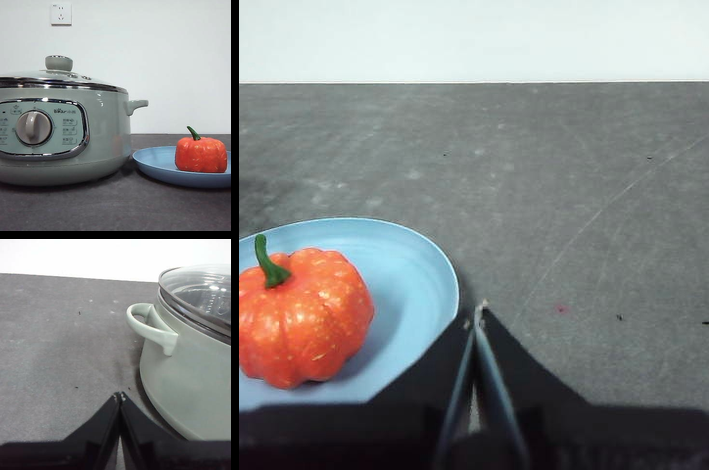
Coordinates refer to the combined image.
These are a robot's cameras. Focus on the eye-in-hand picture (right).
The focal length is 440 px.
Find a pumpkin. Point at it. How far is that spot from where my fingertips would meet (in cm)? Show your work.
Where the fingertips would meet: pixel (474, 319), depth: about 13.4 cm
Pumpkin: pixel (297, 315), depth: about 22.7 cm
Ahead = object depth - fingertip depth = 22.7 - 13.4 = 9.3 cm
Right of the fingertips: about -9.1 cm
Down from the fingertips: about 1.6 cm
Straight-line distance = sqrt(ahead^2 + right^2 + down^2) = sqrt(9.3^2 + (-9.1)^2 + 1.6^2) = 13.1 cm
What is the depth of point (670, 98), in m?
0.630
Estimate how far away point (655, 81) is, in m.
0.697
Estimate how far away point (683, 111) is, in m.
0.582
